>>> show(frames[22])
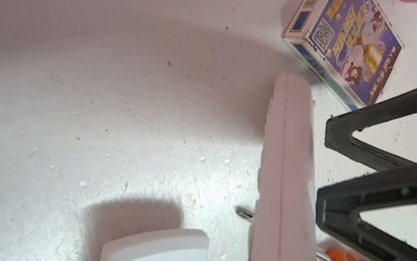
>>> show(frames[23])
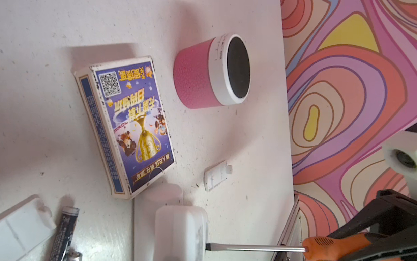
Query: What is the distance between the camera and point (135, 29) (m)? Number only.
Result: 0.190
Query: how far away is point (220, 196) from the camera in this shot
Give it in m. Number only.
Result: 0.310
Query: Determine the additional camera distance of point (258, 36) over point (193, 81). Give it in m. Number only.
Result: 0.233
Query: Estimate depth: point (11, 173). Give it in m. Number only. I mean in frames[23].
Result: 0.106
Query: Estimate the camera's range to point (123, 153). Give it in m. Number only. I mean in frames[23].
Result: 0.150
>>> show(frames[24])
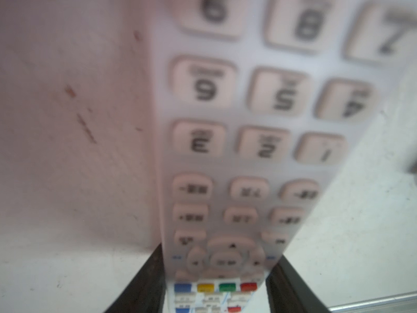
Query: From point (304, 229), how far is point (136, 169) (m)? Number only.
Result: 0.089
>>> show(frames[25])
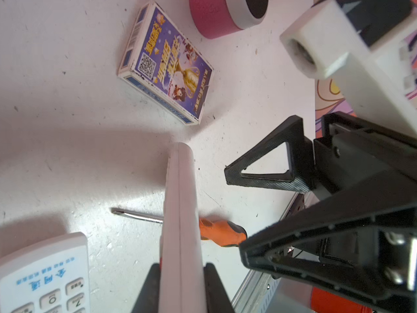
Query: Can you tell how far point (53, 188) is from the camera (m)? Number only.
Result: 0.134
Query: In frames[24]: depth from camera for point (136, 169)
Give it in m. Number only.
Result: 0.068
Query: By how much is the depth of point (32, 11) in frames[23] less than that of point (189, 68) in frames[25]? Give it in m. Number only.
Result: 0.081
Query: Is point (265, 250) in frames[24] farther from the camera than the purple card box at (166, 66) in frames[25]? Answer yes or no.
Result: no
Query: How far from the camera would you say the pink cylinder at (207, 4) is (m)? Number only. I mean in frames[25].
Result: 0.209
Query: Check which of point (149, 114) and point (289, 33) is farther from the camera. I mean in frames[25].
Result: point (149, 114)
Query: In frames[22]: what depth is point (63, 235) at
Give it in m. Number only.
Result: 0.177
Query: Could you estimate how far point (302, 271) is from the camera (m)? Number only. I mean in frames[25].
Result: 0.123
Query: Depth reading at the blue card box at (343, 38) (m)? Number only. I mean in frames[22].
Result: 0.204
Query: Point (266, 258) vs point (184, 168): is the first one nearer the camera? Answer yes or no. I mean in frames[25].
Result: yes
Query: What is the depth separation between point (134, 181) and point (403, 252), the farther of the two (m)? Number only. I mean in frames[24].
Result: 0.040
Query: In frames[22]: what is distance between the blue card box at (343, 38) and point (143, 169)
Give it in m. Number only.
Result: 0.134
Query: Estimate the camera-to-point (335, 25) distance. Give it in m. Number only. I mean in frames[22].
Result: 0.199
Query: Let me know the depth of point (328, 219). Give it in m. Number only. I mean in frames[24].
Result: 0.088
